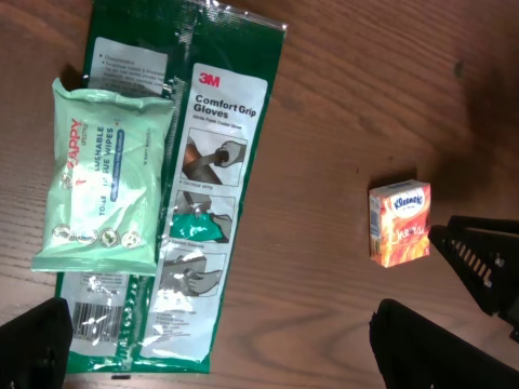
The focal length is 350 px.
How far away from the viewer does the long dark green glove pack at <188, 52> sit?
(1) 46 centimeters
(2) 86 centimeters
(3) 159 centimeters
(4) 25 centimeters
Answer: (4) 25 centimeters
the red packet at <400, 200> how wide
(1) 6 centimeters
(2) 13 centimeters
Answer: (1) 6 centimeters
Which is nearer in depth, the light green wipes pack at <111, 125> or the red packet at <400, 200>?
(1) the red packet
(2) the light green wipes pack
Answer: (2) the light green wipes pack
